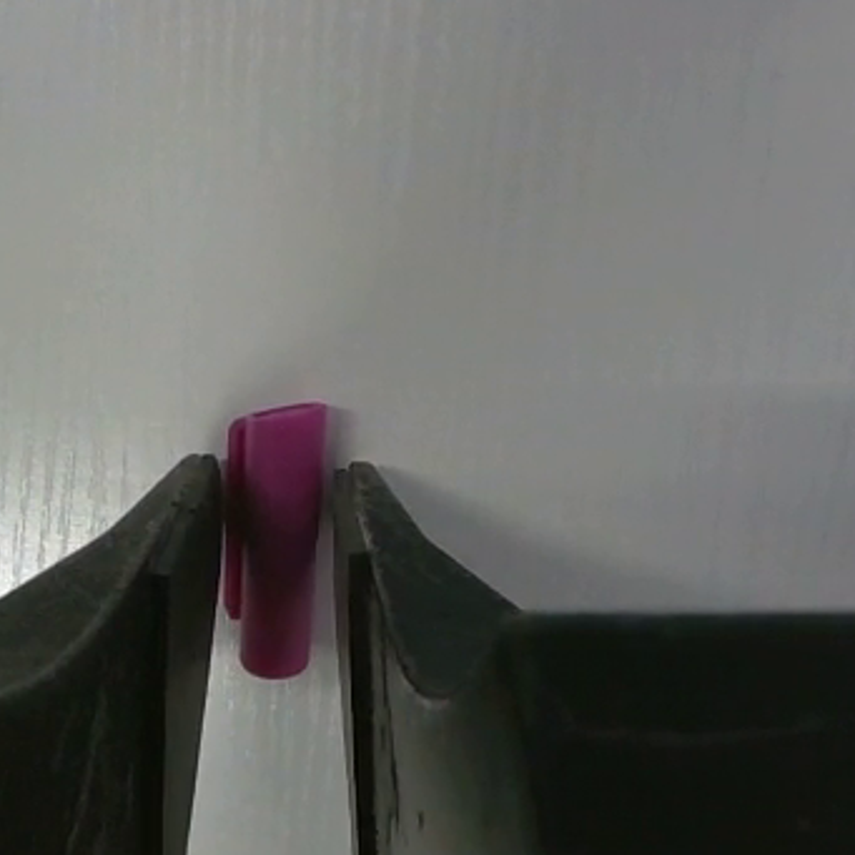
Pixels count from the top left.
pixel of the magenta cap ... (279, 545)
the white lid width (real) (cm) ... not visible
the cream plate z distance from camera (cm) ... can't see any cream plate
